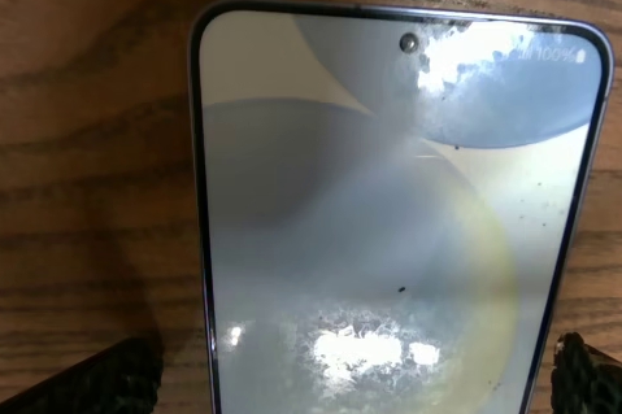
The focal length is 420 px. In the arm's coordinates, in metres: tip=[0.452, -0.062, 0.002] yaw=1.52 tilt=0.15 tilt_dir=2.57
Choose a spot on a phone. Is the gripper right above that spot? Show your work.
Phone: pixel (386, 225)
Going straight down, the gripper lands at: (356, 361)
Offset right in the picture ~ 0.005 m
Offset up in the picture ~ 0.034 m
Picture right, in the arm's axes = (cos(yaw), sin(yaw)) = (cos(1.52), sin(1.52)) = (0.051, 0.999)
Picture up, in the arm's axes = (-sin(yaw), cos(yaw)) = (-0.999, 0.051)
Move = offset right * picture right + offset up * picture up = 0.005 * (0.051, 0.999) + 0.034 * (-0.999, 0.051) = (-0.034, 0.007) m
Goal = tip + move = (0.452, -0.062) + (-0.034, 0.007) = (0.418, -0.055) m
Distance to move = sqrt((-0.034)**2 + 0.007**2) = 0.035 m
Lined up (within 0.02 m)? 0.035 >= 0.02, so no
